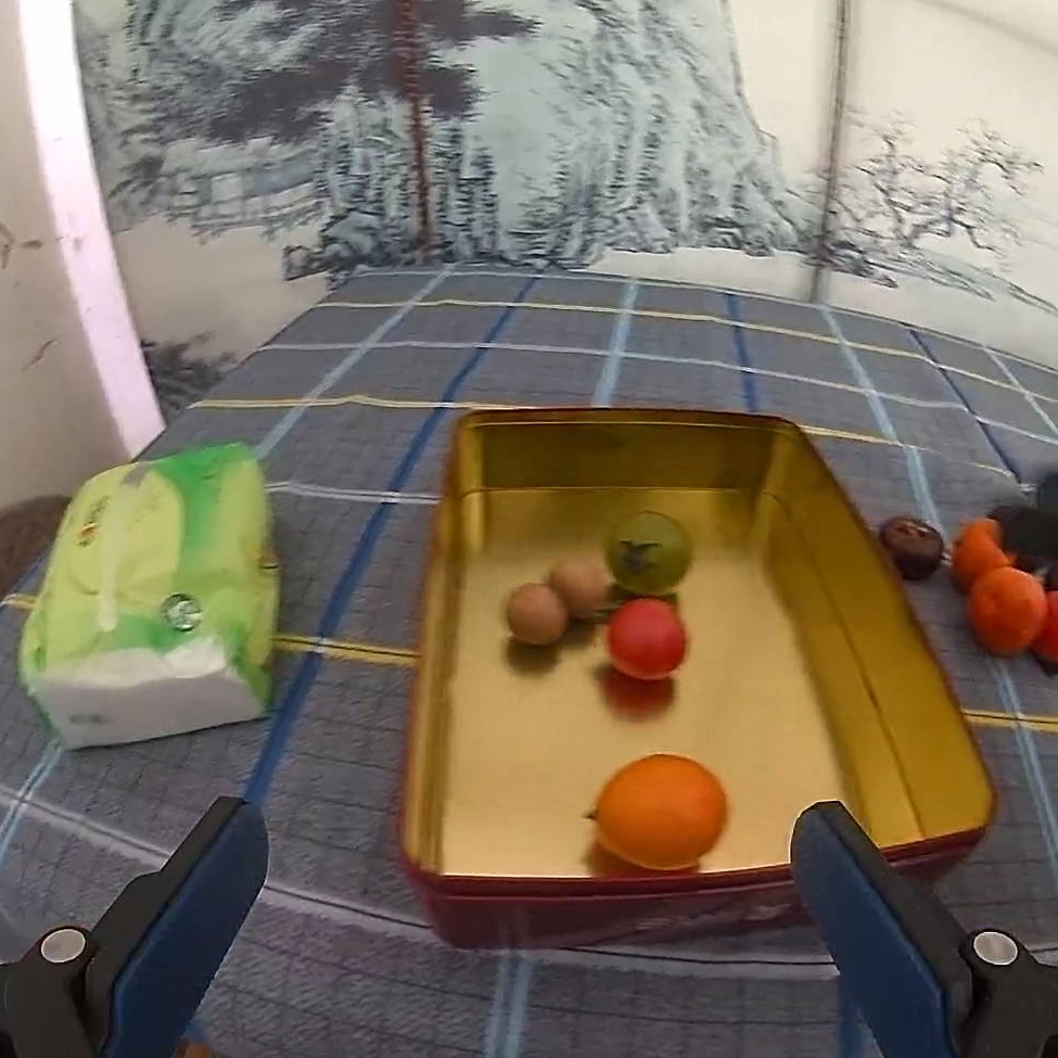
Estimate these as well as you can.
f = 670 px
Q1. Looking at the picture, what's the actual width of the red fruit at (647, 637)? I need it in inches.
A1. 1.2in.

Q2. Now determine: the green round fruit at (647, 550) or the orange, which is farther from the camera?
A2. The green round fruit.

Q3. which one is more distant the blue plaid bench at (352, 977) or the gold-lined rectangular tin
A3. The gold-lined rectangular tin.

Q4. In the actual world, the red fruit at (647, 637) is how far from the blue plaid bench? I need it in inches.
A4. 6.1in.

